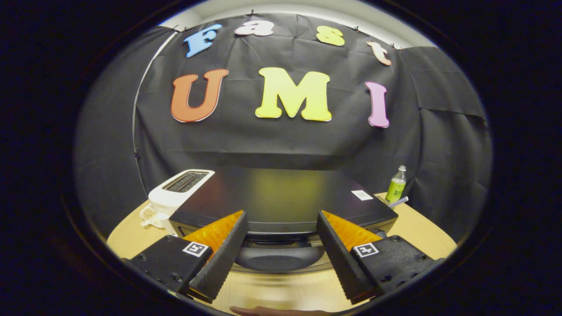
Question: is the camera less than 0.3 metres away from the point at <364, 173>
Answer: no

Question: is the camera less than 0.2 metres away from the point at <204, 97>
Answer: no

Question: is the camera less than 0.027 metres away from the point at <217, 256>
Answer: no

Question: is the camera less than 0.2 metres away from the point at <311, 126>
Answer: no

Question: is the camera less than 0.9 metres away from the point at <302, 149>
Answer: yes

